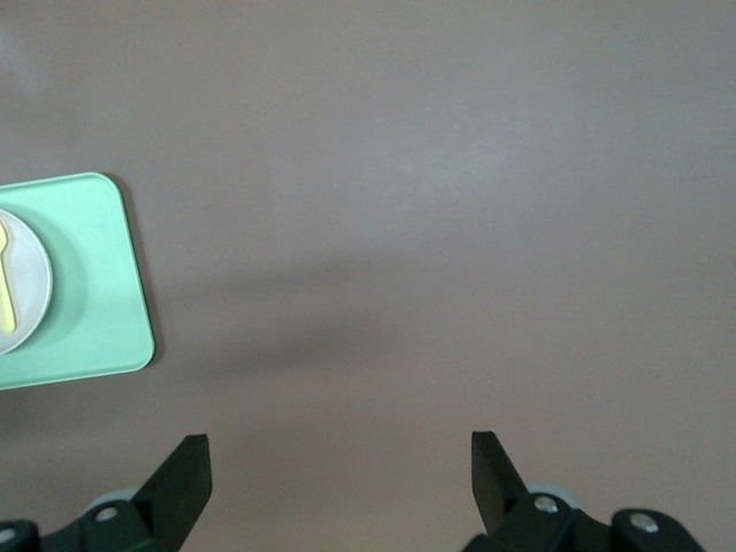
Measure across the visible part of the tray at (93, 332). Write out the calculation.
Actual span ≈ 26.6 cm
Edges: (51, 179), (78, 377)
Apparent span = √((78 - 51)² + (377 - 179)²) = 200 px
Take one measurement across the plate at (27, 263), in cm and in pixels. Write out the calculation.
Actual span ≈ 5.8 cm
Edges: (7, 282), (51, 282)
Apparent span = 51 - 7 = 44 px
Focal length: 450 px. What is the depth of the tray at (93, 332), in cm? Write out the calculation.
Depth = focal length · actual span / apparent span = 450 · 26.6 / 200 = 59.9 cm
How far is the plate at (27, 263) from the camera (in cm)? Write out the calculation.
Depth = focal length · actual span / apparent span = 450 · 5.8 / 44 = 59.3 cm
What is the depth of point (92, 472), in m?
0.631
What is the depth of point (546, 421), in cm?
61.0
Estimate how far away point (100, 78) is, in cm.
55.1
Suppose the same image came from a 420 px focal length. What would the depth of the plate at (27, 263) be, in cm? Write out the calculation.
Depth = focal length · actual span / apparent span = 420 · 5.8 / 44 = 55.4 cm
